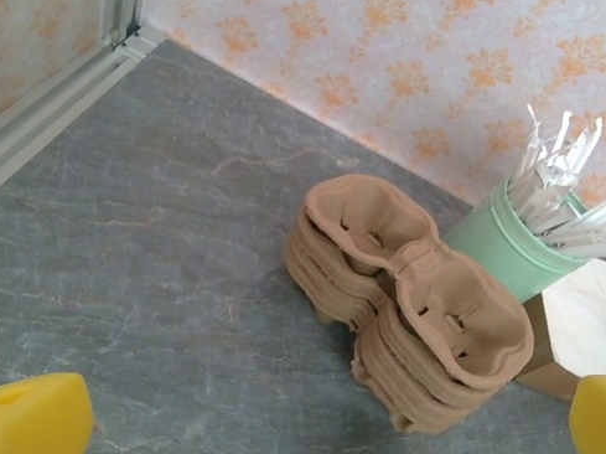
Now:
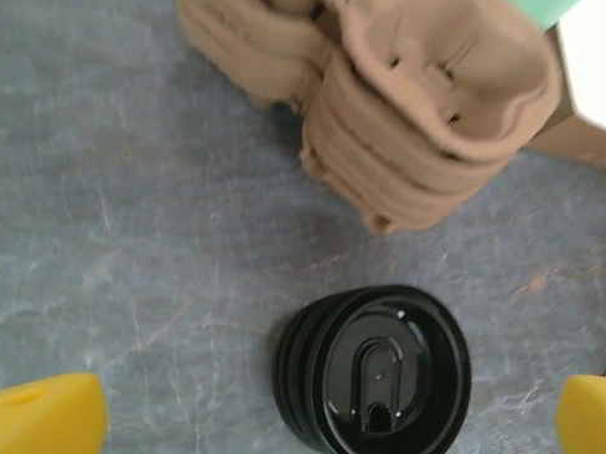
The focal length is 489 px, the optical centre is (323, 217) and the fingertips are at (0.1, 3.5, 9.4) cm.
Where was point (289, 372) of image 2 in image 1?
out of view
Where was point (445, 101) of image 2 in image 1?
[457, 341]
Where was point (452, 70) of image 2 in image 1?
[463, 321]
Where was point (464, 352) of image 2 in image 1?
out of view
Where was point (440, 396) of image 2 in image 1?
out of view
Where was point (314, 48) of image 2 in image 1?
[374, 296]
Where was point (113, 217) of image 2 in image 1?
[213, 386]
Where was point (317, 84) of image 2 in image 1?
[372, 318]
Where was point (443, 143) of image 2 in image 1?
[453, 372]
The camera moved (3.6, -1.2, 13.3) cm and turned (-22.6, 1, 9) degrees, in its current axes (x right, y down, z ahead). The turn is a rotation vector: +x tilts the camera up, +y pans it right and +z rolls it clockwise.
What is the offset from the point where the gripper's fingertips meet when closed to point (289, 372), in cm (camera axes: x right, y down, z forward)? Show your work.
Match in image 1: out of view, so can't triangulate
Depth ~ 24.0 cm
Right of the camera = (x - centre x) * depth / focal length = (289 - 323) * 24.0 / 489 = -1.7 cm
Down from the camera = (y - centre y) * depth / focal length = (372 - 217) * 24.0 / 489 = 7.6 cm
From the fingertips = (right, down, depth) - fingertips = (-1.7, 7.6, 24.0) - (0.1, 3.5, 9.4) = (-1.8, 4.1, 14.6) cm
Between the fingers? no
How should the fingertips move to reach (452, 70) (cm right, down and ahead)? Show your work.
Match in image 1: (463, 321)
Lens distortion: small
With the camera's turn undone = (463, 321) rotated by (22.6, -1, -9) degrees = (453, 104)
Disparity in y = 104 - 70 = 34 px
Pixels from centre = 104 - 217 = -113 px
Depth = (focal length * move down - pixels from centre * move ahead) / disparity = (489 * (-1.2) - (-113) * 13.3) / 34 = (-586.8 - (-1502.9)) / 34 = 916.1 / 34 = 26.9 cm
Right of the camera = (x - centre x) * depth / focal length = (452 - 323) * 26.9 / 489 = 7.1 cm
Down from the camera = (y - centre y) * depth / focal length = (70 - 217) * 26.9 / 489 = -8.1 cm
From the fingertips = (right, down, depth) - fingertips = (7.1, -8.1, 26.9) - (0.1, 3.5, 9.4) = (7.0, -11.6, 17.5) cm
Between the fingers? no
